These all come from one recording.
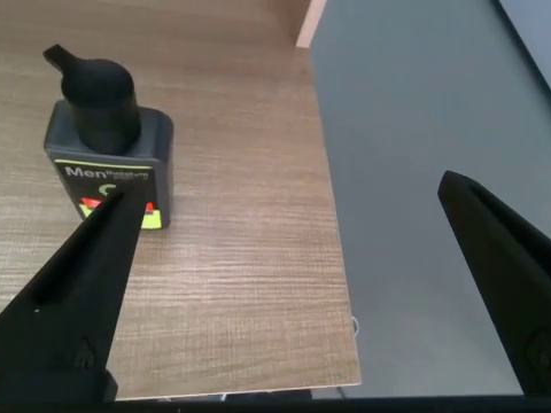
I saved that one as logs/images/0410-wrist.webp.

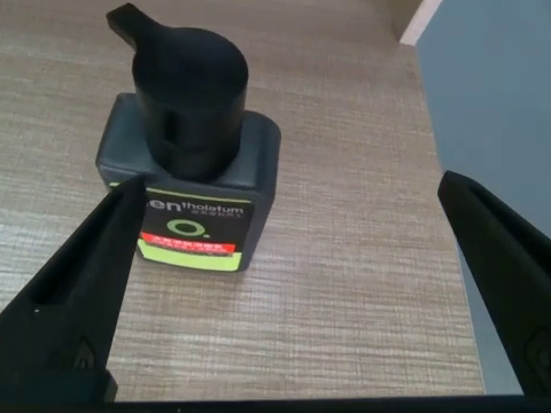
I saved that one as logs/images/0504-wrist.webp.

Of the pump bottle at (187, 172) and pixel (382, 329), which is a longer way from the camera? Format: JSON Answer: {"answer": "pixel (382, 329)"}
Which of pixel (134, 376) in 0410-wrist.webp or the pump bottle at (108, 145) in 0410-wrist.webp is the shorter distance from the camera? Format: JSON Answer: {"answer": "pump bottle at (108, 145) in 0410-wrist.webp"}
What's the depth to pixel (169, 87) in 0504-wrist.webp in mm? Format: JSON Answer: {"answer_mm": 95}
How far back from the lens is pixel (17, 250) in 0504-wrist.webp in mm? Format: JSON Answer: {"answer_mm": 197}
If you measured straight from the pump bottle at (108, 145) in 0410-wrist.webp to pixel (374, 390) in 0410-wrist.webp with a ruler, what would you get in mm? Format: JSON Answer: {"answer_mm": 945}
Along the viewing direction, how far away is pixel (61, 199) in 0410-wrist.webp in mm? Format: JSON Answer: {"answer_mm": 273}
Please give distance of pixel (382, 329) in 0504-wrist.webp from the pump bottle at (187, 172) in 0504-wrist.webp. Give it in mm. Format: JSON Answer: {"answer_mm": 156}
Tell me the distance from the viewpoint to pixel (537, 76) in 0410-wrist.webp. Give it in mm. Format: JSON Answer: {"answer_mm": 1592}
